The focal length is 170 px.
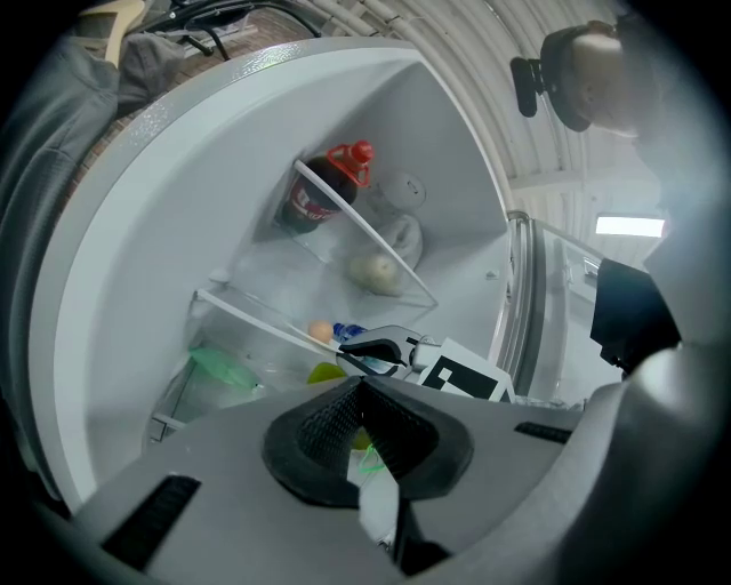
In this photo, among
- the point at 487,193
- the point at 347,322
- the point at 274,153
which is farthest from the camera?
the point at 347,322

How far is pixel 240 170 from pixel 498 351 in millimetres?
431

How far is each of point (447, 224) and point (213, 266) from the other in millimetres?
502

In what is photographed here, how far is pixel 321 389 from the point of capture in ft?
0.291

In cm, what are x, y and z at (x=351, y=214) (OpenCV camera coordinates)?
(-2.1, -11.7, 24.6)

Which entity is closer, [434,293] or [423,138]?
[423,138]

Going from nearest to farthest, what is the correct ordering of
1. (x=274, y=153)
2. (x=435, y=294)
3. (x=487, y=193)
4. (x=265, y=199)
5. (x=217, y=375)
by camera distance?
(x=274, y=153), (x=265, y=199), (x=217, y=375), (x=487, y=193), (x=435, y=294)

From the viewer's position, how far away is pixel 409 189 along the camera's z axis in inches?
14.71

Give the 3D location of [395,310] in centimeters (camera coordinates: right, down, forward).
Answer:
(8.9, 5.4, 48.9)

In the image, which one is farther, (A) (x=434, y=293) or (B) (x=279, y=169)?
(A) (x=434, y=293)

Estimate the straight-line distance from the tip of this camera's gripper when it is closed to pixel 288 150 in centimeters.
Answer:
22.0

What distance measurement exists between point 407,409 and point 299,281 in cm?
46.8

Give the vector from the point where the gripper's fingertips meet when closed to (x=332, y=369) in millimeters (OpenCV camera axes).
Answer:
(-91, 149, 310)

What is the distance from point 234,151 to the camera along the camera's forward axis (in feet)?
0.224

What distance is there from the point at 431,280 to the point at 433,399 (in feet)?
1.366

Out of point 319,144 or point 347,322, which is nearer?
point 319,144

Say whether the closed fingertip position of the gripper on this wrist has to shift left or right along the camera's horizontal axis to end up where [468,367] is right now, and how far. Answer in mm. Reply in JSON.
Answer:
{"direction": "right", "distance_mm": 67}

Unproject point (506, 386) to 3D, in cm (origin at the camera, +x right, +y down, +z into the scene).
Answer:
(9.3, 6.3, 8.6)

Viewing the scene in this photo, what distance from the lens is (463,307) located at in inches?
13.93

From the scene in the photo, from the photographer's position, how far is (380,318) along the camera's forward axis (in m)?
0.513

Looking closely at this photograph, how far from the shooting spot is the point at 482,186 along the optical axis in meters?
0.292

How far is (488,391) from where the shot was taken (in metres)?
0.088

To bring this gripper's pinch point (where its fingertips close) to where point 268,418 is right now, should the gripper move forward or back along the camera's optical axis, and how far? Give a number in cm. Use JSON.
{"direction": "back", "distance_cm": 5.5}

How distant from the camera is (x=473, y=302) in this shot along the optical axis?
0.342m

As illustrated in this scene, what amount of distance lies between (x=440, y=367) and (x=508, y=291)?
0.319m

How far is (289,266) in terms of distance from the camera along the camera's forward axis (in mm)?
458

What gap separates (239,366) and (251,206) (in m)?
0.317
